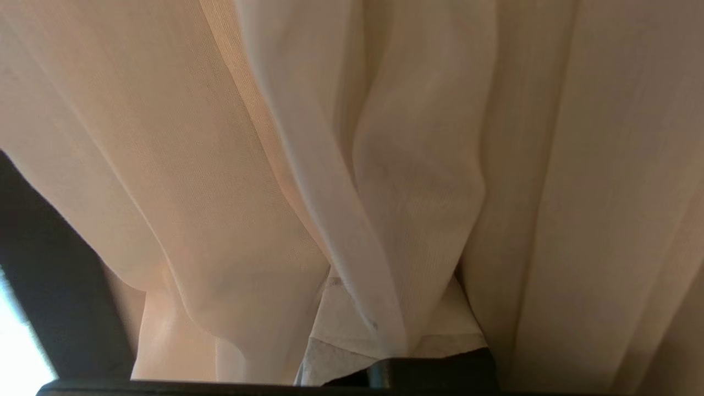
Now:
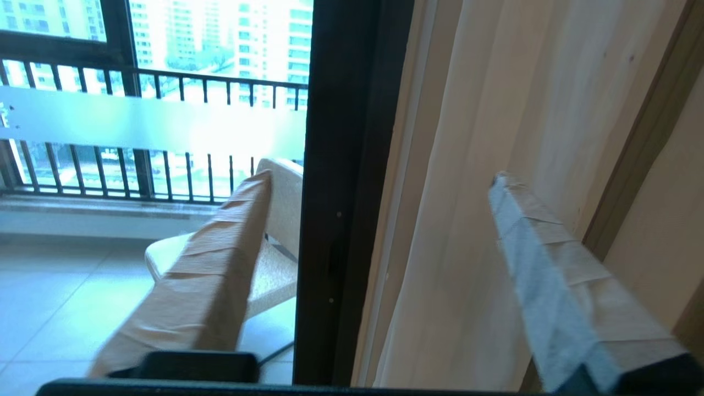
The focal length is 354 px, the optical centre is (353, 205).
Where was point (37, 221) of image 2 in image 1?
out of view
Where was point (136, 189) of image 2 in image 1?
out of view
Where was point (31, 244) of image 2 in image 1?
out of view
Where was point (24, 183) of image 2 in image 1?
out of view
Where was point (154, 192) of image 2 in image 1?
out of view
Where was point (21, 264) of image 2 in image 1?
out of view
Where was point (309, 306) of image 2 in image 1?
out of view
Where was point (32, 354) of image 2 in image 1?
out of view
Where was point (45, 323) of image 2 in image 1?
out of view
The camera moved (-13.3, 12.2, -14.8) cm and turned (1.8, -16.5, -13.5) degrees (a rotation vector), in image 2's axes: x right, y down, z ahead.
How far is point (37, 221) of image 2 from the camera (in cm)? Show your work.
In image 1: out of view, so can't triangulate
Depth ≈ 196.4 cm
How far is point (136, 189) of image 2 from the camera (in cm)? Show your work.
In image 1: out of view, so can't triangulate
Depth ≈ 203.6 cm
